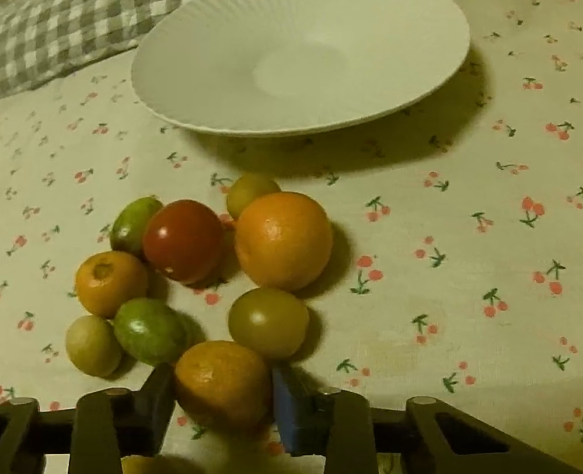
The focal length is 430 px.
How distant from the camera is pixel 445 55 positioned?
21.8cm

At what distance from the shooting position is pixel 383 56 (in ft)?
0.860

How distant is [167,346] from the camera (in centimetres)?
16.7

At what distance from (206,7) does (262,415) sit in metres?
0.291

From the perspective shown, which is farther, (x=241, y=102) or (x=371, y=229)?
(x=241, y=102)

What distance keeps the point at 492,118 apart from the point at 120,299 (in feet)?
0.716

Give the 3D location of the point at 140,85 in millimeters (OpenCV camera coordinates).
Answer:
(-88, -93, 241)

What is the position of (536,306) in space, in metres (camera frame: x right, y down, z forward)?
(0.102, 0.026, 0.159)

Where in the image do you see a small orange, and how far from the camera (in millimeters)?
[222,384], 143 millimeters

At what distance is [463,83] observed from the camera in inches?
9.81

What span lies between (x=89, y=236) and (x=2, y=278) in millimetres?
73

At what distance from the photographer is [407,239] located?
0.191 m

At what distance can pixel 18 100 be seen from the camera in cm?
38.6

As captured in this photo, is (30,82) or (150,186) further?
(30,82)

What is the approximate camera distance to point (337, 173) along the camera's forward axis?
0.221 m

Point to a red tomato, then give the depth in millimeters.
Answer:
(183, 241), 186 millimeters

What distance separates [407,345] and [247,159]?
0.447 ft

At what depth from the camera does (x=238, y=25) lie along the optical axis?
301mm

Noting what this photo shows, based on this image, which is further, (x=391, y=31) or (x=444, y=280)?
(x=391, y=31)
